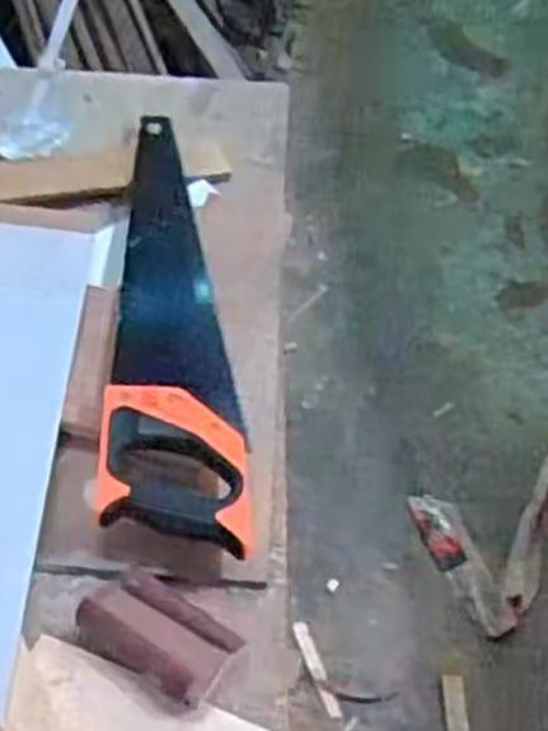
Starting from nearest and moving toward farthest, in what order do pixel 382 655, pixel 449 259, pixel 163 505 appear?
pixel 163 505, pixel 382 655, pixel 449 259

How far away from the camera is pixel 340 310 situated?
6.487ft

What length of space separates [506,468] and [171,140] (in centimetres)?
106.5

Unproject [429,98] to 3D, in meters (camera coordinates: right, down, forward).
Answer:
(0.386, -0.674, 2.599)

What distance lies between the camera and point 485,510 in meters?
1.827

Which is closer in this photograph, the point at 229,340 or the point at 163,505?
the point at 163,505

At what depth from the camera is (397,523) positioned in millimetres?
1780

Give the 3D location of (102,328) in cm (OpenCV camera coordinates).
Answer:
(-14.9, -3.2, 86.3)

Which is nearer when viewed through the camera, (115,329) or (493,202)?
(115,329)

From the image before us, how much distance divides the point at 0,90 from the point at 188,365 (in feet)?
1.310

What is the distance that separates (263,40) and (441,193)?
0.650m

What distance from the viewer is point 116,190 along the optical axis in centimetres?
98.7

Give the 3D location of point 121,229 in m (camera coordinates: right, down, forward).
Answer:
(-0.146, -0.130, 0.954)

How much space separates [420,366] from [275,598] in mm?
1303

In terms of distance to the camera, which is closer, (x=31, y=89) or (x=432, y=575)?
(x=31, y=89)

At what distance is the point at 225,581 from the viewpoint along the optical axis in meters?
0.747

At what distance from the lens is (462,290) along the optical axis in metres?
2.199

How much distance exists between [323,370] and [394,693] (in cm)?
61.3

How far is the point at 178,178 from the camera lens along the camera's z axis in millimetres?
1023

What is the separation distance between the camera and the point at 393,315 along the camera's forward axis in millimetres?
2044

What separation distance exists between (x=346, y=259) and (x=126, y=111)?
121.0 cm

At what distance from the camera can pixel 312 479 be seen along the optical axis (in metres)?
1.792

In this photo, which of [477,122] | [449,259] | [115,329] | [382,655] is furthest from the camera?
[477,122]
